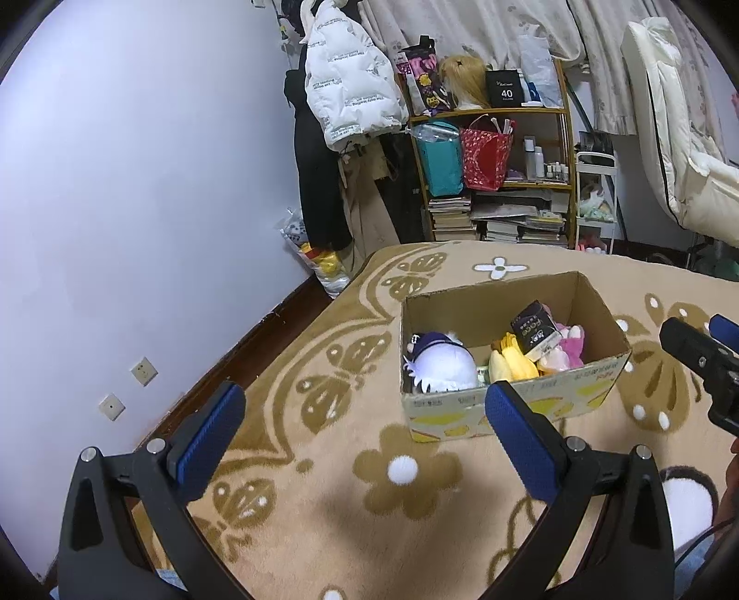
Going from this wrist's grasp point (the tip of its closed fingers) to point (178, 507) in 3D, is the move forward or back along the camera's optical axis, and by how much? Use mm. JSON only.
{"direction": "back", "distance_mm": 89}

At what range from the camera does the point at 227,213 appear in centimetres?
105.3

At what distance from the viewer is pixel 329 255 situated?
4.254 feet

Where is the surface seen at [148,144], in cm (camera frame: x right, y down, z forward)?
(-80.1, -58.0, 70.3)

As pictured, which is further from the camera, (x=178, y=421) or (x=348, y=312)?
(x=178, y=421)

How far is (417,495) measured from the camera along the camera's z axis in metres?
0.245

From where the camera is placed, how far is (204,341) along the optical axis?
3.425 ft

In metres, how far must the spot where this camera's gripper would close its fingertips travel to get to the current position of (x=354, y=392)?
0.274

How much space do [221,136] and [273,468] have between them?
1211 mm

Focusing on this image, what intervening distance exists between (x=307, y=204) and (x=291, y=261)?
0.332 meters

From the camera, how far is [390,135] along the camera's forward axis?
3.879 feet

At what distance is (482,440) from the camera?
27.8 centimetres

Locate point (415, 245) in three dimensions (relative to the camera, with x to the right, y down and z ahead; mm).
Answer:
(135, -152, 754)

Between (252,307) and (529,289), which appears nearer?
(529,289)

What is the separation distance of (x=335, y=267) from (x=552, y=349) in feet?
3.725

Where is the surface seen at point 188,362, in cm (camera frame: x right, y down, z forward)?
(-72.1, 24.9, 98.2)

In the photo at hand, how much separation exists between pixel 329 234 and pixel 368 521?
3.685 ft

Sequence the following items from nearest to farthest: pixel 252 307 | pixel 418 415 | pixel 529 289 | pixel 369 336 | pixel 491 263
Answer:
1. pixel 418 415
2. pixel 529 289
3. pixel 369 336
4. pixel 491 263
5. pixel 252 307

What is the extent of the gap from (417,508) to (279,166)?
1.385 metres

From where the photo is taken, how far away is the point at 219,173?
0.981 metres

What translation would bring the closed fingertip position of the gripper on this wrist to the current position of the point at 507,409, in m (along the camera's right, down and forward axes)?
(0.050, 0.003, -0.044)

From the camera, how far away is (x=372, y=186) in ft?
3.860

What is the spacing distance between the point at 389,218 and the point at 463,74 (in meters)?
0.741

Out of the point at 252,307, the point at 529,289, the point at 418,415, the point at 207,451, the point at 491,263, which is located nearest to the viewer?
the point at 207,451

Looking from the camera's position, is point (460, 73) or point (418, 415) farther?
point (460, 73)

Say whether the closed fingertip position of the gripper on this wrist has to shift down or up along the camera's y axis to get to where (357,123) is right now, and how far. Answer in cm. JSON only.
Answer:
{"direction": "up", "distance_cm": 62.2}

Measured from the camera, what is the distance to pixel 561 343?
287 mm
